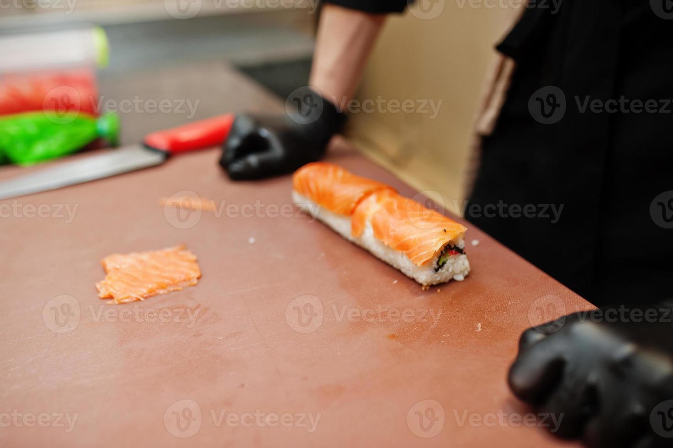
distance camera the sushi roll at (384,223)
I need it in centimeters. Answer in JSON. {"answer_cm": 63.2}
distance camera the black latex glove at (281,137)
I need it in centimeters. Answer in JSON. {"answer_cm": 79.8}
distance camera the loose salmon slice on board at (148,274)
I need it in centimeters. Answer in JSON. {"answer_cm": 63.4}
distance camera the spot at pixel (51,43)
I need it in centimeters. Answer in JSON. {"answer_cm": 109.4}
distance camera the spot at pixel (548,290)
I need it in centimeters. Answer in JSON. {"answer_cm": 60.6}
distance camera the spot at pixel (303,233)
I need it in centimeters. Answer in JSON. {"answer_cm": 69.3}
